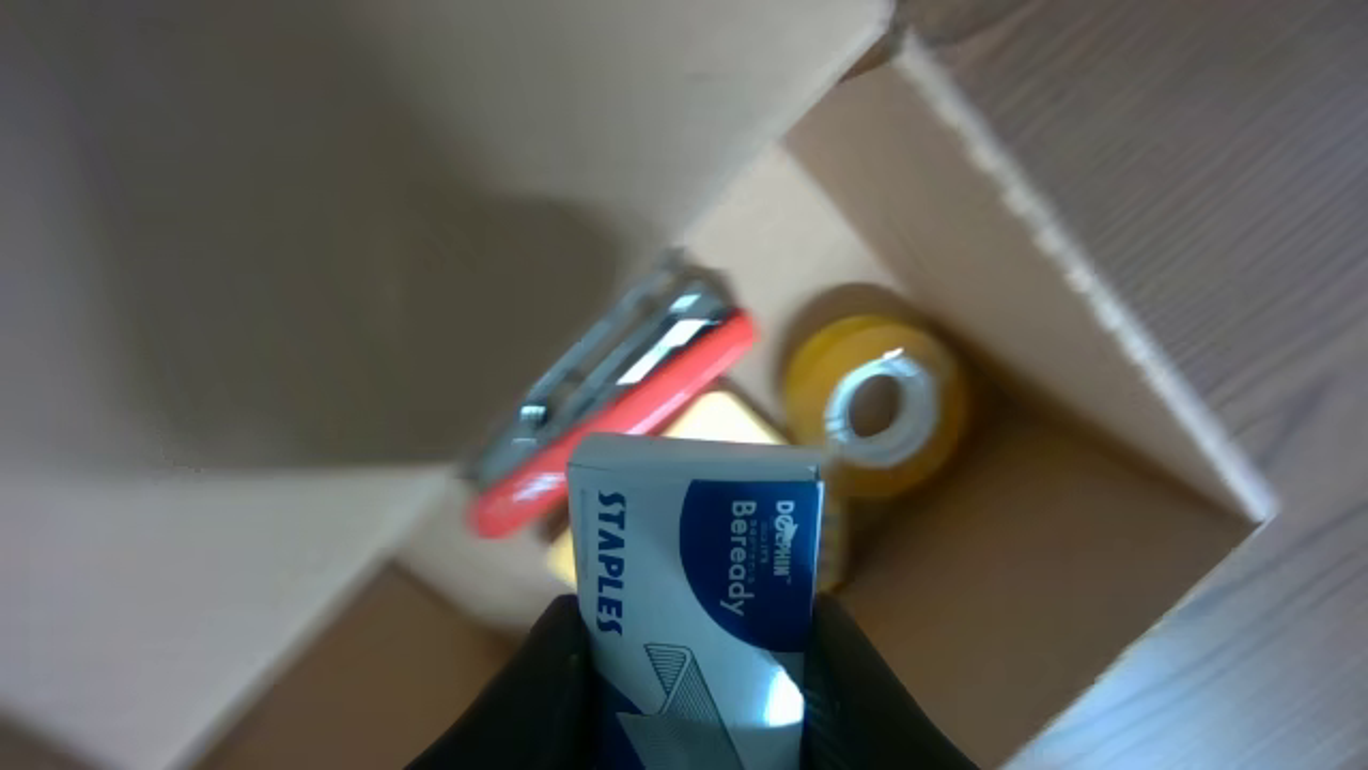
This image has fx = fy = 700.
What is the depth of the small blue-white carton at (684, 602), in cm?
7.9
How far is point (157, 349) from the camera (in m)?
0.105
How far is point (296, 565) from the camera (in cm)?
11.8
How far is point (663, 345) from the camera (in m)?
0.202
